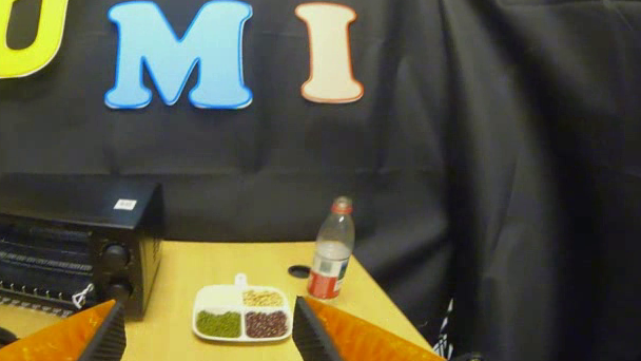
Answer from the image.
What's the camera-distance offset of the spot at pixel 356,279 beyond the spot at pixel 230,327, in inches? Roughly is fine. 8 in
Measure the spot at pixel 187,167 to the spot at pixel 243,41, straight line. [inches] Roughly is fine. 14 in
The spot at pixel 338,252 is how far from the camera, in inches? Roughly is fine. 20 in
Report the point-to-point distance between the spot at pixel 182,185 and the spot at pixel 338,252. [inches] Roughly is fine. 17 in
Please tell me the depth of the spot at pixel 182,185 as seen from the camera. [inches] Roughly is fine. 29 in
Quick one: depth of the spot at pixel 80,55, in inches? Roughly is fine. 23 in
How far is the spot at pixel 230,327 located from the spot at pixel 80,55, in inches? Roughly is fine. 29 in
